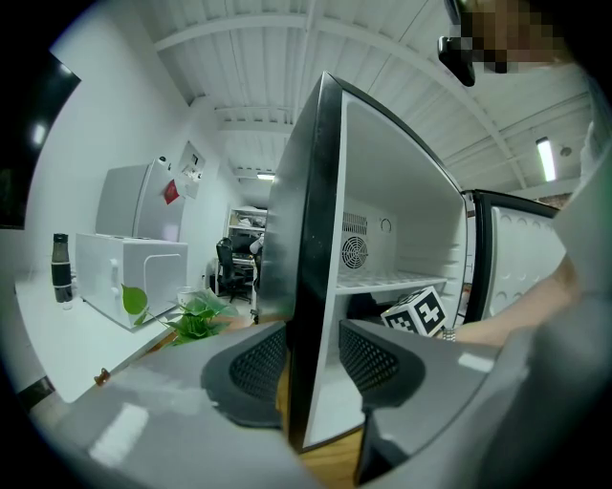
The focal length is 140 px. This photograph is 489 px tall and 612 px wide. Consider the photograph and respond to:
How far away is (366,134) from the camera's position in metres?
0.143

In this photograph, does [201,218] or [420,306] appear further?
[201,218]

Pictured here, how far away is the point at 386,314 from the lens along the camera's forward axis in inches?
8.54

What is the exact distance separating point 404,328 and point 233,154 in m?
3.675

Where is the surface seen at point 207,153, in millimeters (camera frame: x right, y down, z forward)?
(-1511, -1395, 1597)

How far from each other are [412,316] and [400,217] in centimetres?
34.0

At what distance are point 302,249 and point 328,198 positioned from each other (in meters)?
0.038

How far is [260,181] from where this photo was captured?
11.685 ft

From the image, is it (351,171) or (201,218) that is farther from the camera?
(201,218)

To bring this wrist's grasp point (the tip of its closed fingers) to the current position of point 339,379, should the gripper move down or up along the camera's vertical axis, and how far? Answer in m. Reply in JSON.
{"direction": "down", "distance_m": 0.213}

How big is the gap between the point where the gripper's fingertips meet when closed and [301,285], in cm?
3.4

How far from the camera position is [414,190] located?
0.846 ft

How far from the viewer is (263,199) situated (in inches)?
147.59

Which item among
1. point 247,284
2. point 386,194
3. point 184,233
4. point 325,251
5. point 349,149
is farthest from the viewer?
point 247,284

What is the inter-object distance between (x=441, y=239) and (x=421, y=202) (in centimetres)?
10.7

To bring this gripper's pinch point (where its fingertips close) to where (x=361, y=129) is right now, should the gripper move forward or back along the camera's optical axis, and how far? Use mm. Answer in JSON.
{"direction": "forward", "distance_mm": 26}

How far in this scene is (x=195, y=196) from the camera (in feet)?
5.241

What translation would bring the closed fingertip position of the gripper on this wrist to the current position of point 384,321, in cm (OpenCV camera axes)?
(11.8, 7.3, 11.0)

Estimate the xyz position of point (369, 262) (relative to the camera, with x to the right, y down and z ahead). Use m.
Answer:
(0.158, 0.036, 0.381)

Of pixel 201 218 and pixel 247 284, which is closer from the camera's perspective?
pixel 201 218

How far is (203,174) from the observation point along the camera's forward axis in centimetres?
163.8

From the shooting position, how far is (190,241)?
5.573 feet

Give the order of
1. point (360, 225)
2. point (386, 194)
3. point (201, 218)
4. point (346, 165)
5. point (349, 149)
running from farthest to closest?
point (201, 218)
point (360, 225)
point (386, 194)
point (346, 165)
point (349, 149)

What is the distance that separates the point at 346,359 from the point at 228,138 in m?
3.252

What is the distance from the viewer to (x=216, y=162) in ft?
6.251

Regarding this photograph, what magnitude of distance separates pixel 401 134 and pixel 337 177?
0.138 meters

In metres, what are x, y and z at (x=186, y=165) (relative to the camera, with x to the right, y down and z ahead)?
(-1.492, -0.997, 1.255)
